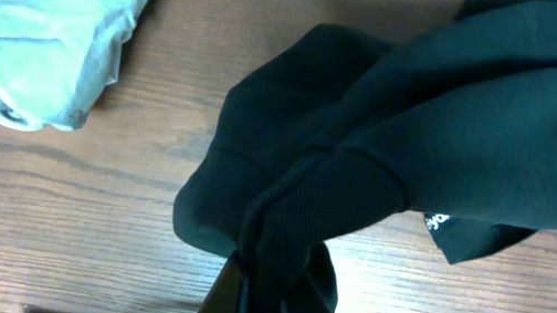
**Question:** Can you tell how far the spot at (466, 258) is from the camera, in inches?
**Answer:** 12.2 in

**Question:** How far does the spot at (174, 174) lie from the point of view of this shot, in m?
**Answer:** 0.329 m

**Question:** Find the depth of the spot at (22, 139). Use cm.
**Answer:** 33.2 cm

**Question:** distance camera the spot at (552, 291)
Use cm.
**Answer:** 32.1 cm

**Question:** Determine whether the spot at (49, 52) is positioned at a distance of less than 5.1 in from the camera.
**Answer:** no

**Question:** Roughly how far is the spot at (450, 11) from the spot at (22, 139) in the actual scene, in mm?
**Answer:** 422 mm

